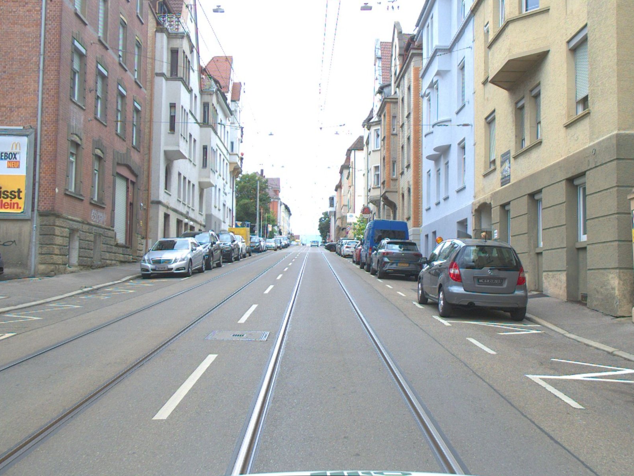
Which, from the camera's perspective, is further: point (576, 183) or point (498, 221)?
point (498, 221)

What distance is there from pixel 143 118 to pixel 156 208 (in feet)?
19.6

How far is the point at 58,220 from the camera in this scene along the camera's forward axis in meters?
22.0

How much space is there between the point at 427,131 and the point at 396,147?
14.6m

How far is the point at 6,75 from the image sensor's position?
71.5 feet

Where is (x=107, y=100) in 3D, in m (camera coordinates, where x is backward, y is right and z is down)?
(-27.20, -8.86, -5.53)

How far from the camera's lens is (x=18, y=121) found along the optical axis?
22.1 metres

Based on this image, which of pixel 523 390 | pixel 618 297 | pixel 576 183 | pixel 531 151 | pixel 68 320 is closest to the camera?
pixel 523 390

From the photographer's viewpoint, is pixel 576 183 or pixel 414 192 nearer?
pixel 576 183

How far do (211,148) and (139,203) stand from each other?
18.4 m

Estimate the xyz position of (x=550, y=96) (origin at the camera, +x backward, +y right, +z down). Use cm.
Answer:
(-1665, 614, -354)

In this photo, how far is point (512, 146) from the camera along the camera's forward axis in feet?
65.6

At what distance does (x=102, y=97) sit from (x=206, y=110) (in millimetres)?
23805

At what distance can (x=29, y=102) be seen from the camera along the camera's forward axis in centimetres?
2219

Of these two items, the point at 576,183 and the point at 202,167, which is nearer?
the point at 576,183

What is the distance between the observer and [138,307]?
13460 mm

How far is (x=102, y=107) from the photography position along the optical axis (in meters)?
27.1

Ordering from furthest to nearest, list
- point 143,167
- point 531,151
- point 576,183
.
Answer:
1. point 143,167
2. point 531,151
3. point 576,183

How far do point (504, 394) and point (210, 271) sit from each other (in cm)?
2202

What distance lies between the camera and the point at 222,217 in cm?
6236

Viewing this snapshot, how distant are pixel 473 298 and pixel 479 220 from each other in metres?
11.7

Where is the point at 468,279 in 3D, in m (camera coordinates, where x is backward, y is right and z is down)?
(-12.85, 3.06, 0.80)

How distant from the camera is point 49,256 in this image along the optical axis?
2182cm
